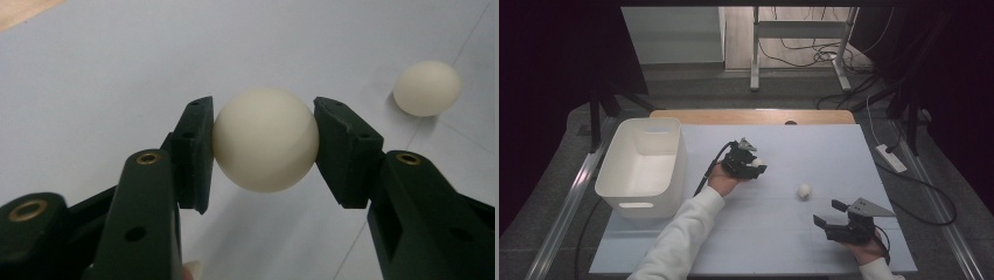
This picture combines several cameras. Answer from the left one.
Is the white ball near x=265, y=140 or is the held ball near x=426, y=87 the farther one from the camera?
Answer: held ball
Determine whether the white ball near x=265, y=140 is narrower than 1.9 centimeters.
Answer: nope
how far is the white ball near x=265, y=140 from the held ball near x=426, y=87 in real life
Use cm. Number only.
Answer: 14
